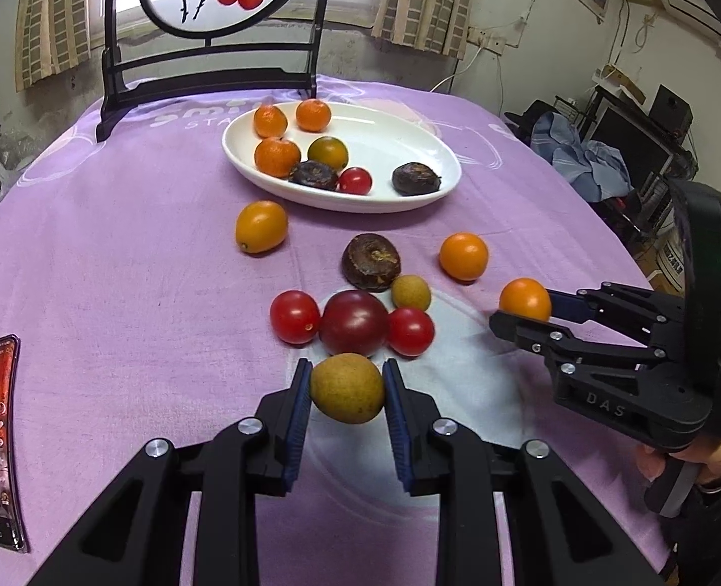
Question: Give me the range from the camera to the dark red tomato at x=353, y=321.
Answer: 15.9 cm

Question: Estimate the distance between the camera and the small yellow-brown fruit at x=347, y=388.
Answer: 10.2 cm

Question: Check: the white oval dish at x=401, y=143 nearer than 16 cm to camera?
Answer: no

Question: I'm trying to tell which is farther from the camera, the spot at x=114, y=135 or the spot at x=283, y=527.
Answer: the spot at x=114, y=135

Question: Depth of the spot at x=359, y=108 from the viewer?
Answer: 38.2 cm

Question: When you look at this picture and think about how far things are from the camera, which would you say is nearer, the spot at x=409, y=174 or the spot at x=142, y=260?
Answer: the spot at x=142, y=260

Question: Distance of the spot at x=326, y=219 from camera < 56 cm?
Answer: yes

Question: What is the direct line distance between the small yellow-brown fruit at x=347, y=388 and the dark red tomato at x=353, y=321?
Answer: 5.9 cm

